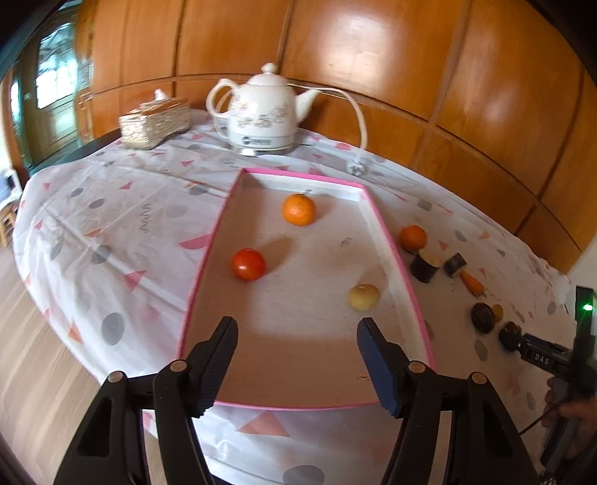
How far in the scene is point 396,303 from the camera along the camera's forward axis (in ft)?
0.693

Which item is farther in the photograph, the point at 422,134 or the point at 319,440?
the point at 422,134

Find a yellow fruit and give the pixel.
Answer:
(363, 297)

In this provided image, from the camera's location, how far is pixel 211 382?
0.239 feet

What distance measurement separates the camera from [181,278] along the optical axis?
19.6 cm

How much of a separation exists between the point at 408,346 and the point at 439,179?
46.3 cm

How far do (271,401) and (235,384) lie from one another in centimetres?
2.8

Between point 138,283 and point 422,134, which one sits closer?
point 138,283

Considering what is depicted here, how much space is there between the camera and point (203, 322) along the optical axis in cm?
16.7

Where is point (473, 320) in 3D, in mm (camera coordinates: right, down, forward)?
(226, 78, 220)

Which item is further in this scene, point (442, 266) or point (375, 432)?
point (442, 266)

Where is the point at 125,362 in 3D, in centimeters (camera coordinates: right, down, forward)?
(-13.8, 8.3, 13.2)

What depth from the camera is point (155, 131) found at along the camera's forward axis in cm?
39.9

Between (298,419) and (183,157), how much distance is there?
0.453m

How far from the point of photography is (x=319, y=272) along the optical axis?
0.227 meters

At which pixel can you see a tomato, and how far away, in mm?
(248, 263), 192 mm

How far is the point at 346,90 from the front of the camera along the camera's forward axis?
412 millimetres

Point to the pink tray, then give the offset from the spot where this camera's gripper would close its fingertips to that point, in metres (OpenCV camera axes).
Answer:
(209,254), offset (-0.076, -0.039, 0.061)

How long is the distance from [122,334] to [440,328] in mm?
311

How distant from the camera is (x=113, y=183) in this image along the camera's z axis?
0.297 m
